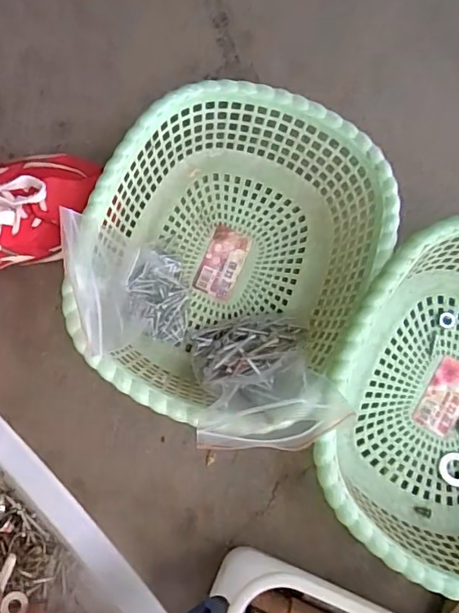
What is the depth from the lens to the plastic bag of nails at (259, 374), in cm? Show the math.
Edge pixels: (200, 414), (351, 414)
Real size parallel to the image plane ≈ 11.6 cm
Size in pixels = 351 - 200 = 151 px
Focal length ≈ 520 px
Distance from the camera = focal length · real size / size in pixels = 520 · 11.6 / 151 = 39.9 cm
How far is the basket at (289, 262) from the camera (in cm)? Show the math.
Edge pixels: (309, 99), (142, 404)
Real size parallel to the image plane ≈ 29.2 cm
Size in pixels = √((309 - 142)² + (404 - 99)²) = 348 px
Distance from the camera = focal length · real size / size in pixels = 520 · 29.2 / 348 = 43.6 cm
